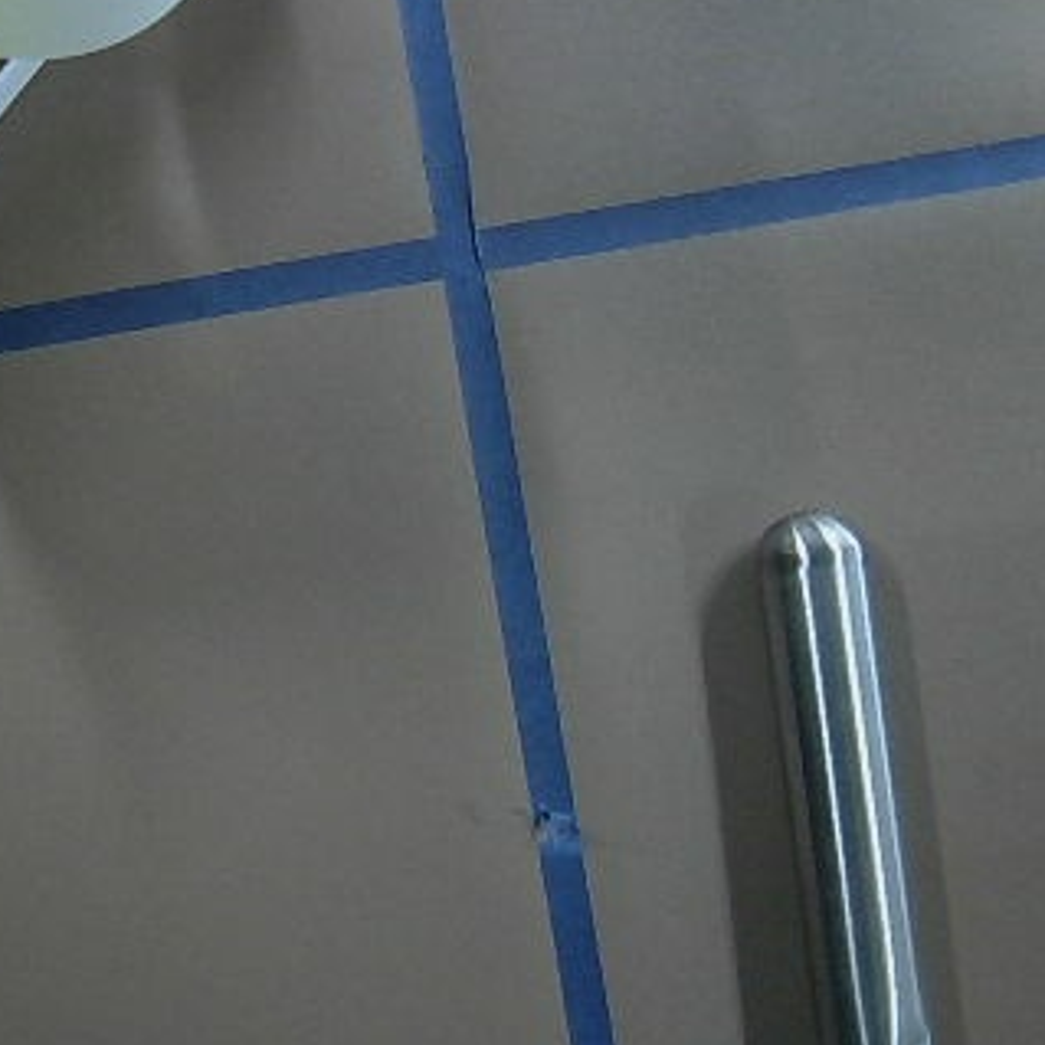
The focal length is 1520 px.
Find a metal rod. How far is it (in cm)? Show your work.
Location: (823, 643)
Endpoints: (812, 920), (909, 908)
Size in pixels = sqrt((909 - 812)**2 + (920 - 908)**2) = 98 px
Physical size ~ 2.1 cm
Depth = focal length * physical size / size in pixels = 1520 * 2.1 / 98 = 32.6 cm
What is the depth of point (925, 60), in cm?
34.6
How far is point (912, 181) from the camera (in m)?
0.347
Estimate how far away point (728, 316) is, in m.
0.347
